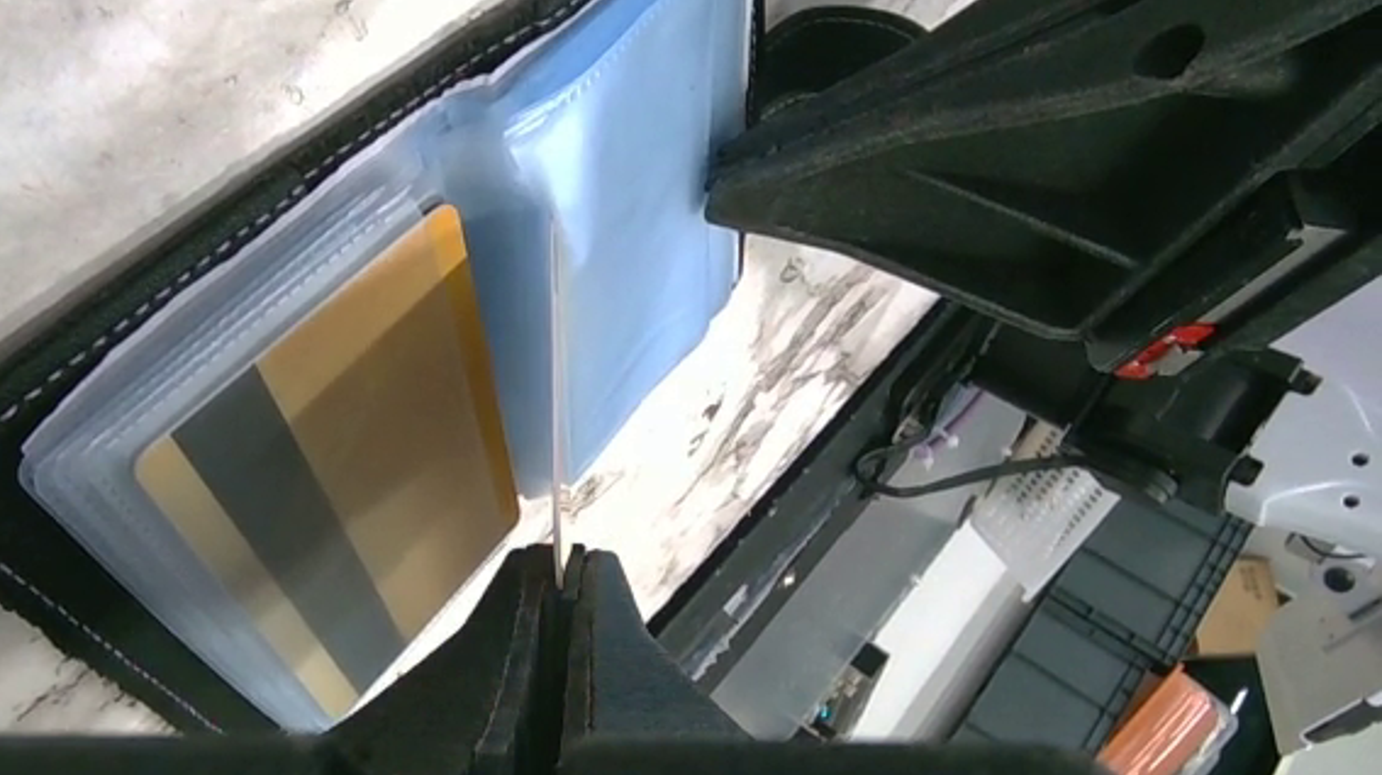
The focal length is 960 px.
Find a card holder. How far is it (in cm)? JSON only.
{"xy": [166, 486], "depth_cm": 11.4}
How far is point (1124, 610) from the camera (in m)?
2.540
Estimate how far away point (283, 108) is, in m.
0.116
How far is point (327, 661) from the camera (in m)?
0.163
